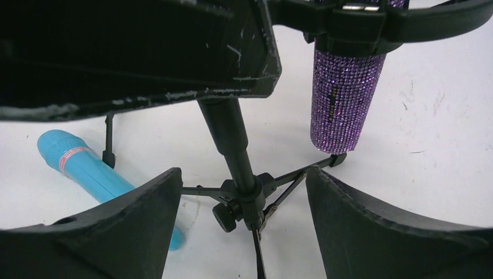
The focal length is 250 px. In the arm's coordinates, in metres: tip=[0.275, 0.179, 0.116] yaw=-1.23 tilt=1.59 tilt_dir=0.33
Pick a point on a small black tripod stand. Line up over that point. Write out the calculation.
Small black tripod stand: at (243, 192)
Going straight down, the gripper lands at: (242, 170)
Gap right in the picture: about -0.004 m
Gap up in the picture: about -0.001 m
Picture right, in the arm's axes = (cos(yaw), sin(yaw)) = (cos(-1.23), sin(-1.23)) = (0.334, -0.942)
Picture up, in the arm's axes = (-sin(yaw), cos(yaw)) = (0.942, 0.334)
Move = gap right * picture right + gap up * picture up = -0.004 * (0.334, -0.942) + (-0.001) * (0.942, 0.334) = (-0.002, 0.003) m
Target = tip + move = (0.275, 0.179) + (-0.002, 0.003) = (0.273, 0.182) m
Length of the move = sqrt((-0.002)^2 + 0.003^2) = 0.004 m
Lined up to begin with (within 0.02 m)? 0.004 < 0.02, so yes
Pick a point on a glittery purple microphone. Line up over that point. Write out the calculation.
Glittery purple microphone: at (346, 75)
Going straight down, the gripper lands at: (242, 170)
Gap right in the picture: about 0.063 m
Gap up in the picture: about 0.025 m
Picture right, in the arm's axes = (cos(yaw), sin(yaw)) = (cos(-1.23), sin(-1.23)) = (0.334, -0.942)
Picture up, in the arm's axes = (-sin(yaw), cos(yaw)) = (0.942, 0.334)
Move = gap right * picture right + gap up * picture up = 0.063 * (0.334, -0.942) + 0.025 * (0.942, 0.334) = (0.045, -0.051) m
Target = tip + move = (0.275, 0.179) + (0.045, -0.051) = (0.320, 0.128) m
Length of the move = sqrt(0.045^2 + (-0.051)^2) = 0.068 m
Lined up to begin with (within 0.02 m)? 0.068 >= 0.02, so no
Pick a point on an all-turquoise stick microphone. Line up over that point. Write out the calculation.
All-turquoise stick microphone: at (67, 154)
Going straight down, the gripper lands at: (242, 170)
Gap right in the picture: about -0.213 m
Gap up in the picture: about 0.087 m
Picture right, in the arm's axes = (cos(yaw), sin(yaw)) = (cos(-1.23), sin(-1.23)) = (0.334, -0.942)
Picture up, in the arm's axes = (-sin(yaw), cos(yaw)) = (0.942, 0.334)
Move = gap right * picture right + gap up * picture up = -0.213 * (0.334, -0.942) + 0.087 * (0.942, 0.334) = (0.011, 0.230) m
Target = tip + move = (0.275, 0.179) + (0.011, 0.230) = (0.286, 0.409) m
Length of the move = sqrt(0.011^2 + 0.230^2) = 0.230 m
Lined up to begin with (within 0.02 m)? 0.230 >= 0.02, so no
